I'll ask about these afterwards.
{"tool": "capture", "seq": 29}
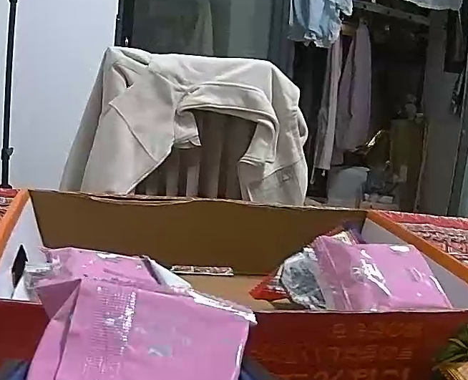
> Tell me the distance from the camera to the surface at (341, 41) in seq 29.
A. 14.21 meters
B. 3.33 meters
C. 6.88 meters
B. 3.33 meters
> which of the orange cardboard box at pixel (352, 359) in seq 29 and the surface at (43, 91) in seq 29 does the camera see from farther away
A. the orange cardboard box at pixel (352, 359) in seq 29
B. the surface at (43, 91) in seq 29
B. the surface at (43, 91) in seq 29
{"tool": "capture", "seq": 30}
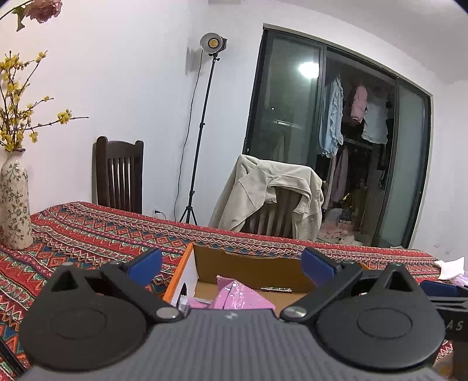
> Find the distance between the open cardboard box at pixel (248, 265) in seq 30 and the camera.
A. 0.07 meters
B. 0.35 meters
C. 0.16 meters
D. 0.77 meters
B. 0.35 meters
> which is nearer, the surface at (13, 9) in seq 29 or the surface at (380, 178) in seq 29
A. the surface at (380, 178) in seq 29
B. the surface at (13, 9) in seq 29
B. the surface at (13, 9) in seq 29
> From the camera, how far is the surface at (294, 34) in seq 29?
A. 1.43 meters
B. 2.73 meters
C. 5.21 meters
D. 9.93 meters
B. 2.73 meters
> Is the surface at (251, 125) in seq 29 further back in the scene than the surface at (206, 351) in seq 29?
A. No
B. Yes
B. Yes
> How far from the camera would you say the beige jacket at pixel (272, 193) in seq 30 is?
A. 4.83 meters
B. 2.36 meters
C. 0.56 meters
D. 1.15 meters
D. 1.15 meters
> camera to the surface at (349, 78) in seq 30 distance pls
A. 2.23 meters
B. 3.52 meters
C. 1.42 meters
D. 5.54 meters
A. 2.23 meters
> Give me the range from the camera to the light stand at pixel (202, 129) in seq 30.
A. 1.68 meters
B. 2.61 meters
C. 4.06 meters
A. 1.68 meters
